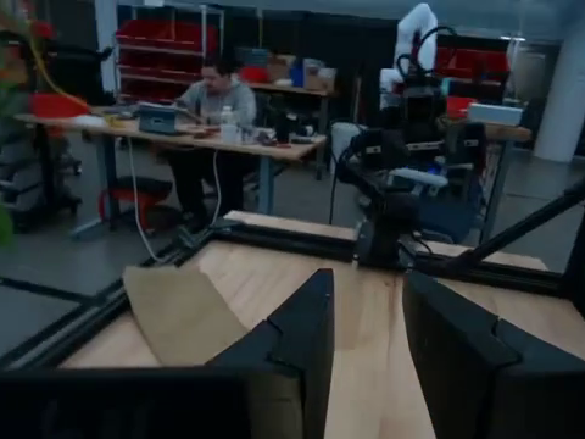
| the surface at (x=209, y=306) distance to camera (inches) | 24 |
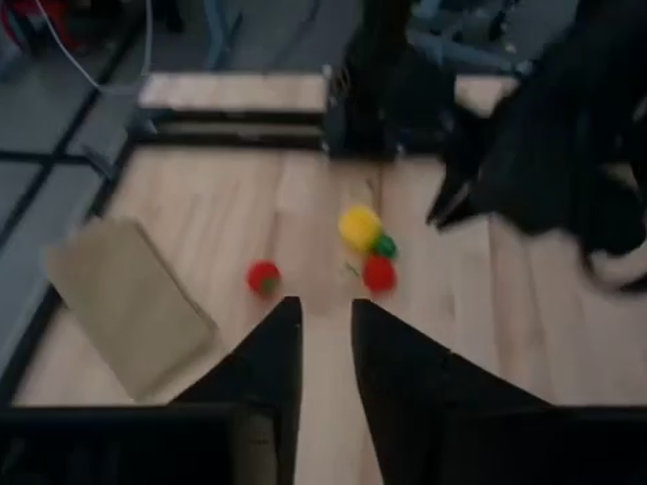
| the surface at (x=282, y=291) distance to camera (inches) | 21 |
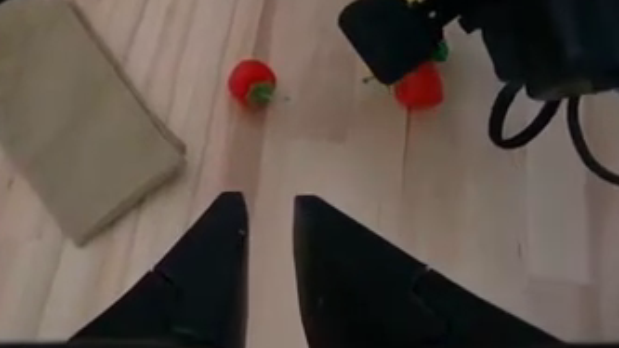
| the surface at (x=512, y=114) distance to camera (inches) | 21 |
